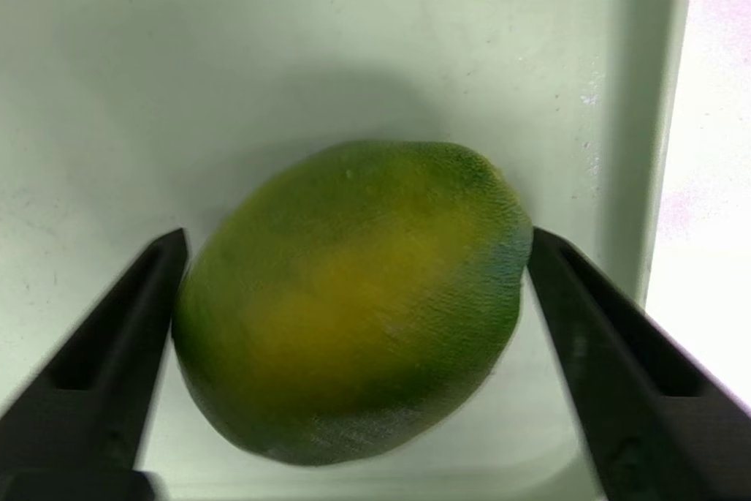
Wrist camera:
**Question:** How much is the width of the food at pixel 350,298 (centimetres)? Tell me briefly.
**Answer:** The food at pixel 350,298 is roughly 6.9 centimetres across.

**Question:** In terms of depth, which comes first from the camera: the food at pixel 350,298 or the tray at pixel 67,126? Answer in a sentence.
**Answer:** Between the food at pixel 350,298 and the tray at pixel 67,126, the one that comes first in depth is the food.

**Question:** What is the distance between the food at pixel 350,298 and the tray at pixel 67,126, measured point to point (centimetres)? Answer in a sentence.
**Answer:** The distance of the food at pixel 350,298 from the tray at pixel 67,126 is about 10.2 centimetres.

